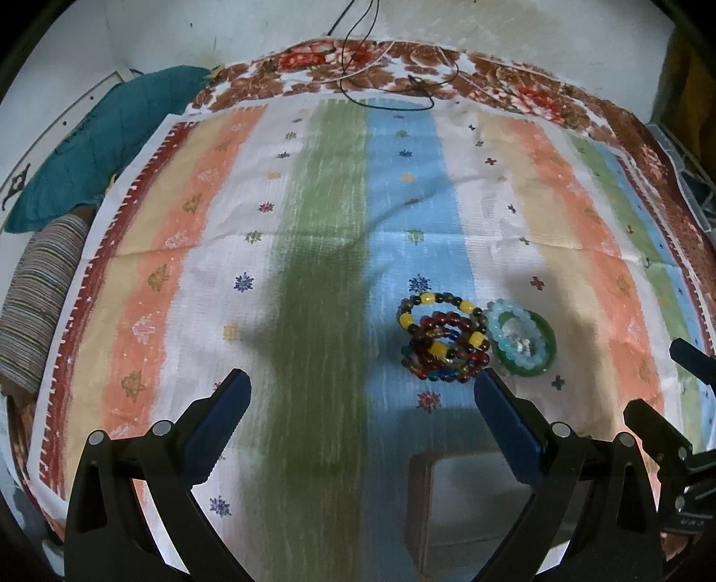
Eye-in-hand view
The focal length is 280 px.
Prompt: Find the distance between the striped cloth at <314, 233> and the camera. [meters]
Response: Approximately 0.306 meters.

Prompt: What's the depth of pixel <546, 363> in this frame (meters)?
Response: Approximately 0.223 meters.

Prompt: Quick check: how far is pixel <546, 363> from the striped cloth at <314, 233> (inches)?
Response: Approximately 11.3 inches.

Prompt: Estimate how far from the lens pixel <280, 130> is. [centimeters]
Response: Approximately 41.9 centimeters.

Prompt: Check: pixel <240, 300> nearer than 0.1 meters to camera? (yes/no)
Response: No.

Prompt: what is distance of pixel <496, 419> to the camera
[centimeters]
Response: Approximately 8.6 centimeters.

